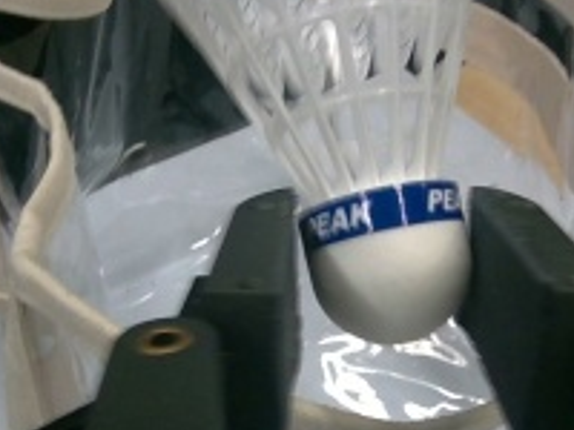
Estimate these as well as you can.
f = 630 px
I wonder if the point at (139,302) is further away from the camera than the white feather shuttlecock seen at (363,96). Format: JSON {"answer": true}
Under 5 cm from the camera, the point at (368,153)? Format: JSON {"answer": false}
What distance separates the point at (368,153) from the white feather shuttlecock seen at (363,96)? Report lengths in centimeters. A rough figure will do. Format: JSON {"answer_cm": 1}
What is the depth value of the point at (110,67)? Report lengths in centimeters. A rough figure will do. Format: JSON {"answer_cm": 32}
